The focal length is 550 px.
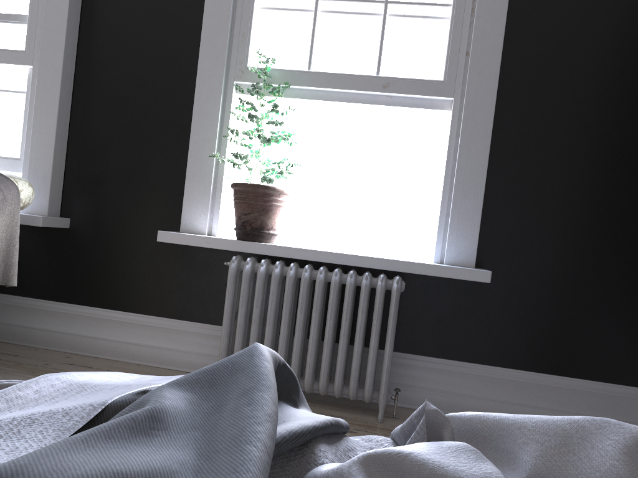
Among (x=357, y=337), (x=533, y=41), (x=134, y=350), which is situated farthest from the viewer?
(x=134, y=350)

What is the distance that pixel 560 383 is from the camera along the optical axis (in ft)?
10.8

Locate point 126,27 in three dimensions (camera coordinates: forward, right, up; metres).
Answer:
(3.71, -1.29, 1.49)

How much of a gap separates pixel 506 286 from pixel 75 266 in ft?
9.34

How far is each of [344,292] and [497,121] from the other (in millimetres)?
1410

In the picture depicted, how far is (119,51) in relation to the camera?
3723 mm

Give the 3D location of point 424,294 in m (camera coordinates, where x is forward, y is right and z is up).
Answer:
(3.43, 0.66, -0.28)

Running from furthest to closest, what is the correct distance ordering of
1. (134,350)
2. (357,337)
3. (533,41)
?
(134,350)
(533,41)
(357,337)

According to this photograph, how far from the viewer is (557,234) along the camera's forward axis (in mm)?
3305

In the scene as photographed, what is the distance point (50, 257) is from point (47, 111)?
988 mm

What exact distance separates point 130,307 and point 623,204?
317cm

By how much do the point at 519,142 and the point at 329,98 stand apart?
3.90 ft

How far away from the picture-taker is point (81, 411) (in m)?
0.77

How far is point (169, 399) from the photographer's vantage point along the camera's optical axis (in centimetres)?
72

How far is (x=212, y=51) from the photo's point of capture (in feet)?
11.4

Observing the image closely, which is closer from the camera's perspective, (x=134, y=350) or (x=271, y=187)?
(x=271, y=187)

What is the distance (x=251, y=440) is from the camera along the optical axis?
2.06ft

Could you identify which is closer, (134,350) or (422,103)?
(422,103)

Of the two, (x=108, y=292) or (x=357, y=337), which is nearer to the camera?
(x=357, y=337)

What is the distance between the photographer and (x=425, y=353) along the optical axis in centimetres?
344

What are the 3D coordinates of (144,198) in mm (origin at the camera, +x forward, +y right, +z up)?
(3709, -1173, 348)

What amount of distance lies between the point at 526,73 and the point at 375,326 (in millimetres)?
1770

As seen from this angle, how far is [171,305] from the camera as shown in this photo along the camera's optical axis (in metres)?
3.69
